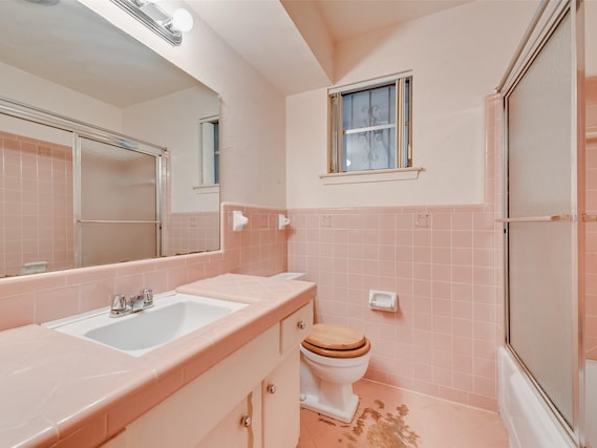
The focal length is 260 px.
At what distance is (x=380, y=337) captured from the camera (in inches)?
73.6

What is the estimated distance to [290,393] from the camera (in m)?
1.09

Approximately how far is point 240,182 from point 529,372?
5.66 feet

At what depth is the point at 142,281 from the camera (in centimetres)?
100

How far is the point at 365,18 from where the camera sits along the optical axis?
180cm

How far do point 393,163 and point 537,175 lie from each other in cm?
84

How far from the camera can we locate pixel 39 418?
0.34 m

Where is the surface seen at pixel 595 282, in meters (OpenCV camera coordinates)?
(1.54, 0.31, 1.40)

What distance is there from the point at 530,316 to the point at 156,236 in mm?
1732

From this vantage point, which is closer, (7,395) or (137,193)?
(7,395)

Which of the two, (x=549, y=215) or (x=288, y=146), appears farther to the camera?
(x=288, y=146)

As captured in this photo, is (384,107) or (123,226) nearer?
(123,226)

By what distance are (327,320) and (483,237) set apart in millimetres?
1180

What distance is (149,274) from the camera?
103 cm

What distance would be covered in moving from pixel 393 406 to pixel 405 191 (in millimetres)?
1361

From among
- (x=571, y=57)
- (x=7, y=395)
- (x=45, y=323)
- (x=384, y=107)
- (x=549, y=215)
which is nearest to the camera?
(x=7, y=395)

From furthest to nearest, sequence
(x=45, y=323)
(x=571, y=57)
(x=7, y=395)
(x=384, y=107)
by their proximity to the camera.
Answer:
(x=384, y=107)
(x=571, y=57)
(x=45, y=323)
(x=7, y=395)

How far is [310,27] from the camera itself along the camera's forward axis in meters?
1.60

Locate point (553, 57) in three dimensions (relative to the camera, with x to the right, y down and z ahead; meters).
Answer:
(0.97, -0.64, 1.03)

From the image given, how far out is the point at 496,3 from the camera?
159 centimetres

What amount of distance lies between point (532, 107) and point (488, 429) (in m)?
1.67

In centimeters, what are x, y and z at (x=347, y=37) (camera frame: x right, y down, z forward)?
(37, -139, 197)

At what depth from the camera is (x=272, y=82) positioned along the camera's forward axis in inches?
76.9
